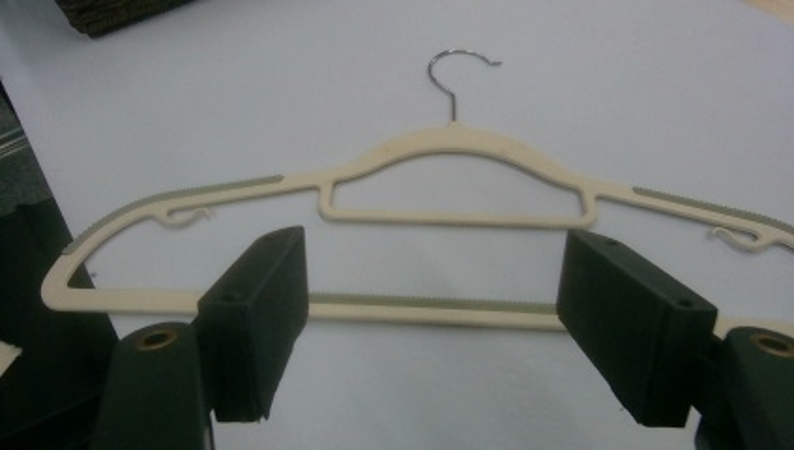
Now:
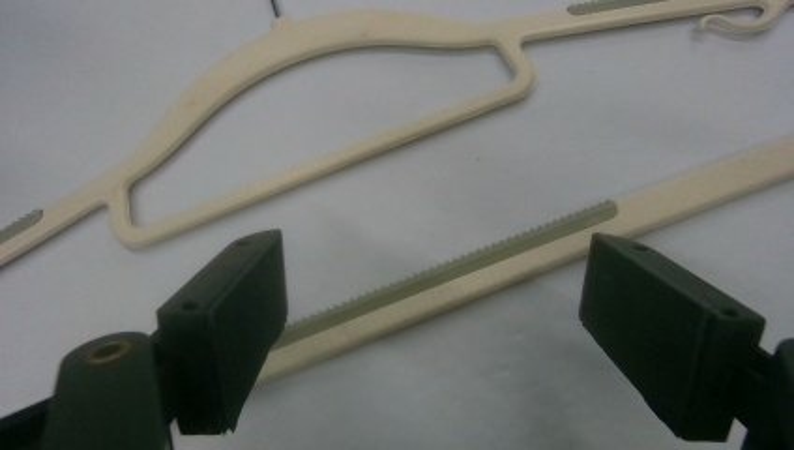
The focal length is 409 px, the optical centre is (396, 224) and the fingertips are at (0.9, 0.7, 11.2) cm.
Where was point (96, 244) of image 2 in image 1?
[304, 207]
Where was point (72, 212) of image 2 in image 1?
[298, 184]
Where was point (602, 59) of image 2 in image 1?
[643, 226]
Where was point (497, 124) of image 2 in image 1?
[562, 238]
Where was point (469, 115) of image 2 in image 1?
[547, 226]
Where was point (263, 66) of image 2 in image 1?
[436, 146]
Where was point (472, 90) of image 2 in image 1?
[555, 212]
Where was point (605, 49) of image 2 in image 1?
[647, 221]
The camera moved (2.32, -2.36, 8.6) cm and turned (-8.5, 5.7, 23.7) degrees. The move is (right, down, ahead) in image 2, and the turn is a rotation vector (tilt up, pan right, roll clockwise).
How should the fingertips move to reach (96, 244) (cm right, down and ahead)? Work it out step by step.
In image 1: (304, 207)
Lens distortion: small
Without the rotation = (304, 207) rotated by (8.5, -5.7, -23.7) degrees = (248, 195)
Parallax in x = 248 - 96 = 152 px
Pixels from centre = 248 - 396 = -148 px
Depth = (focal length · move right - pixels from centre · move ahead) / parallax = (409 · 2.32 - (-148) · 8.6) / 152 = (948.88 - (-1272.8)) / 152 = 2221.68 / 152 = 14.6 cm
Right of the camera = (x - centre x) · depth / focal length = (96 - 396) · 14.6 / 409 = -10.7 cm
Down from the camera = (y - centre y) · depth / focal length = (244 - 224) · 14.6 / 409 = 0.7 cm
Offset = (right, down, depth) - fingertips = (-10.7, 0.7, 14.6) - (0.9, 0.7, 11.2) = (-11.6, 0.0, 3.4) cm
Would closing now pinch that exact spot? no
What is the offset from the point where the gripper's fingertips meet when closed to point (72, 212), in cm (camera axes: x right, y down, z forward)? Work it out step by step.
In image 1: (298, 184)
Lens distortion: small
Without the rotation = (298, 184) rotated by (8.5, -5.7, -23.7) degrees = (232, 175)
Parallax in x = 232 - 72 = 160 px
Pixels from centre = 232 - 396 = -164 px
Depth = (focal length · move right - pixels from centre · move ahead) / parallax = (409 · 2.32 - (-164) · 8.6) / 160 = (948.88 - (-1410.4)) / 160 = 2359.28 / 160 = 14.7 cm
Right of the camera ≈ -11.8 cm
Down from the camera ≈ -0.4 cm
Offset = (right, down, depth) - fingertips = (-11.8, -0.4, 14.7) - (0.9, 0.7, 11.2) = (-12.7, -1.1, 3.5) cm
Would closing now pinch that exact spot? no
